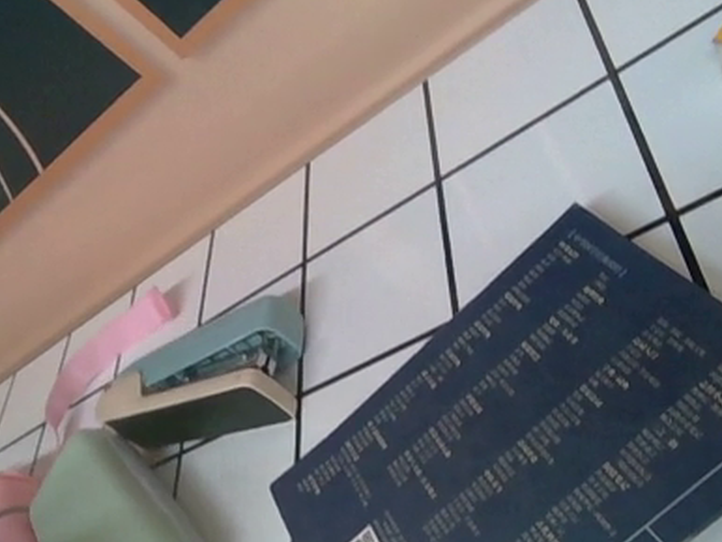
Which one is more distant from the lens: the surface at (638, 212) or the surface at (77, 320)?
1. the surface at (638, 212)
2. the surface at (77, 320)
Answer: 2
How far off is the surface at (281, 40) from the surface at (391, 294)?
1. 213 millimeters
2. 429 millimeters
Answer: 1
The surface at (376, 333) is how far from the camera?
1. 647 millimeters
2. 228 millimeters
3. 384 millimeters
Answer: 3
